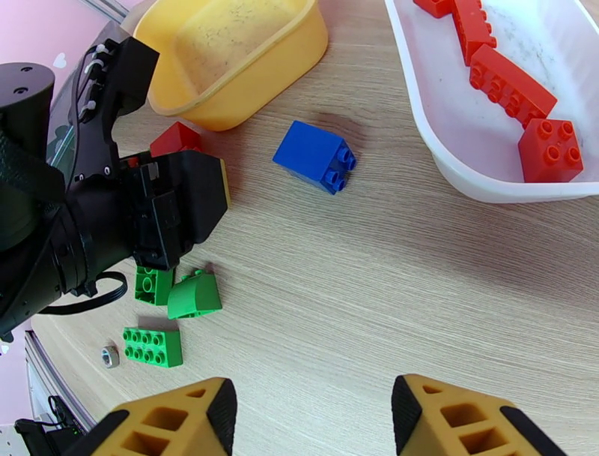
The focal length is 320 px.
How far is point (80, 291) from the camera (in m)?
0.140
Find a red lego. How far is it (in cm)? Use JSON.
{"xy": [508, 86], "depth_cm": 15.2}
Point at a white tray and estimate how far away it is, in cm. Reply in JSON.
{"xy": [445, 108], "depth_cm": 19.2}
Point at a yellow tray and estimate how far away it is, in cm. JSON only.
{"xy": [231, 54], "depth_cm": 27.3}
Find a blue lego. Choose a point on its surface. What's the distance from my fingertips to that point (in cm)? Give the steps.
Where the fingertips would meet: pixel (316, 393), depth ≈ 9.0 cm
Blue lego: pixel (314, 155), depth ≈ 19.1 cm
Forward = object depth - fingertip depth = 19.1 - 9.0 = 10.1 cm
Right of the fingertips ≈ 0.1 cm
Down from the fingertips ≈ -9.9 cm
Distance = √(forward² + right² + down²) = √(10.1² + 0.1² + (-9.9)²) = 14.1 cm
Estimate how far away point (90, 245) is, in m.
0.133
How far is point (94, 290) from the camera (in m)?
0.147
